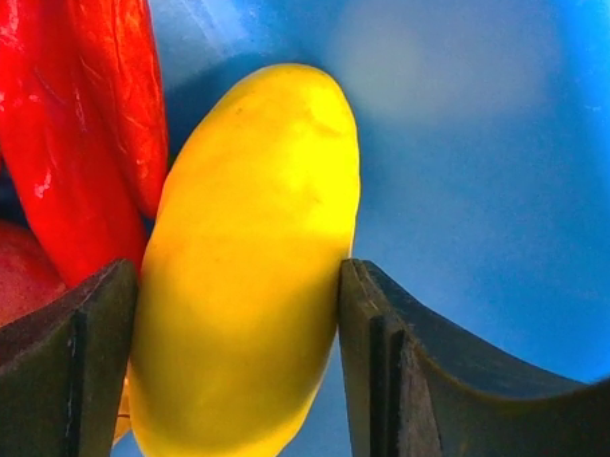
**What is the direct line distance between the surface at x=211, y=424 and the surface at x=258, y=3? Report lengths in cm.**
12

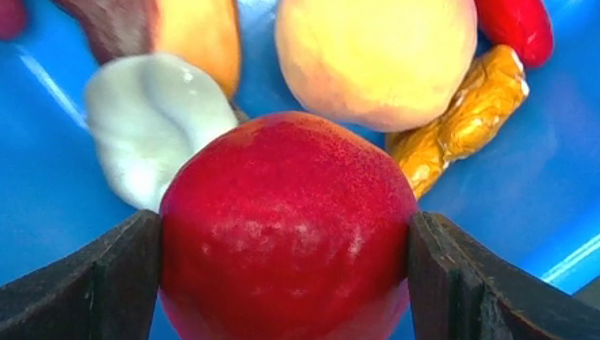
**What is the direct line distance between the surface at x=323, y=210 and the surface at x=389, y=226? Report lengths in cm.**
2

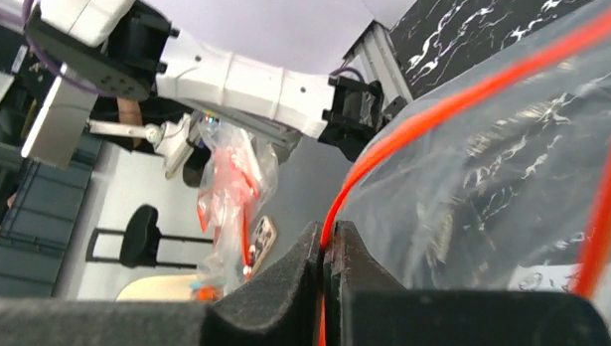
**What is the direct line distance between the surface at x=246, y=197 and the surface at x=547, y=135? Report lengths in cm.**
67

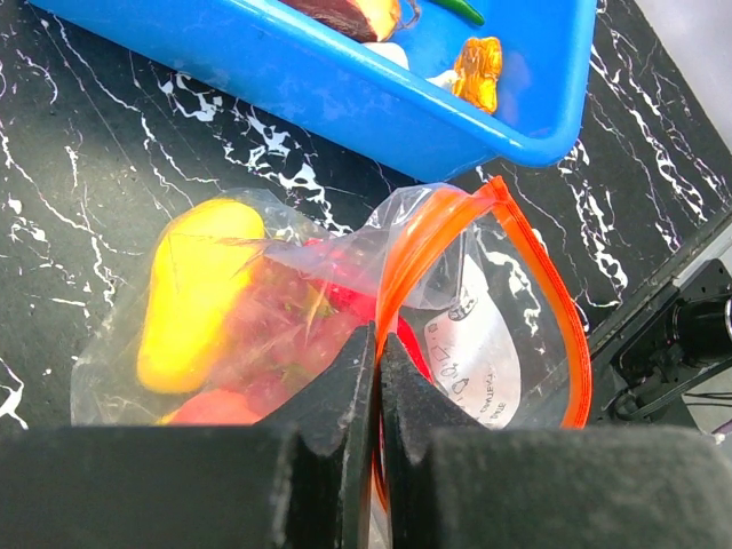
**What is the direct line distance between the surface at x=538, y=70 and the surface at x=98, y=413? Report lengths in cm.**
36

